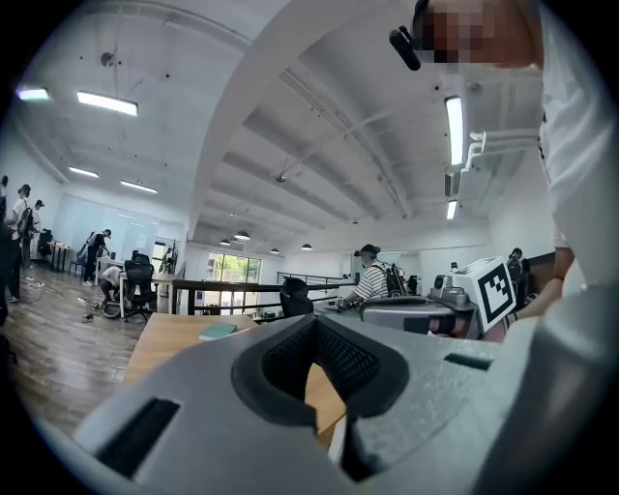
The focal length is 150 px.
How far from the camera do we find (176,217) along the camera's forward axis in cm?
389.1

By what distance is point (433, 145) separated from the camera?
1.94 m

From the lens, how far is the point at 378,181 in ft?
10.30

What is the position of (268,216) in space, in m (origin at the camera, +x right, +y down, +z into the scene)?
(-1.788, -1.224, 5.897)

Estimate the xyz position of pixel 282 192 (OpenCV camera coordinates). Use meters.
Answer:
(-0.910, -1.686, 4.489)

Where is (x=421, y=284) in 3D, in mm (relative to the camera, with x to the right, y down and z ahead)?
(4022, 1446, 4535)

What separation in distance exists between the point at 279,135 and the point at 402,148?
2389 mm

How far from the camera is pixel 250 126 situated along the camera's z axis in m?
1.98

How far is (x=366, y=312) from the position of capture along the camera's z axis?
0.534 feet

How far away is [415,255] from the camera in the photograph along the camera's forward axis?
491.6 centimetres

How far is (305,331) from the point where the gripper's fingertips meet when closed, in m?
0.02

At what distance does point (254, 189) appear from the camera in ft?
13.90

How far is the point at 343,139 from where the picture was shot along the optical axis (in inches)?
83.23

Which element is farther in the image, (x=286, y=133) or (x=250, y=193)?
(x=250, y=193)

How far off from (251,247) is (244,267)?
899 mm

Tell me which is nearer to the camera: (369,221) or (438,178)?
(438,178)

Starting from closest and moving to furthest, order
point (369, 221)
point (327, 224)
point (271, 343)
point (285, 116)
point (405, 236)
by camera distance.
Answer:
point (271, 343), point (285, 116), point (405, 236), point (369, 221), point (327, 224)

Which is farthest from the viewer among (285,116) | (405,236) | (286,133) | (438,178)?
(405,236)

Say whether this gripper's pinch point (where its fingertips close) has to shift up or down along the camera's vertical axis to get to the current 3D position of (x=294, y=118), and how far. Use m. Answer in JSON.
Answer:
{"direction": "up", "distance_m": 2.204}

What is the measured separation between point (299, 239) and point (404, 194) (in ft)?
15.06

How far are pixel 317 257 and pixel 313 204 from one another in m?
2.46

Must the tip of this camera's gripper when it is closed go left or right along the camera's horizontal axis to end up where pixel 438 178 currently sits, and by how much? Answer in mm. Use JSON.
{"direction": "right", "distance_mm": 3125}

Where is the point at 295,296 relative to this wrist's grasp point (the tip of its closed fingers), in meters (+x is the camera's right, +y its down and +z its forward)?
(-0.141, 0.377, 1.078)

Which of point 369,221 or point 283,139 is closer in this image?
point 283,139

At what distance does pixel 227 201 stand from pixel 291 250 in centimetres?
329.7

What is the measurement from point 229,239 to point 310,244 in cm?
371.4

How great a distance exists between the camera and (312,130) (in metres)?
2.25
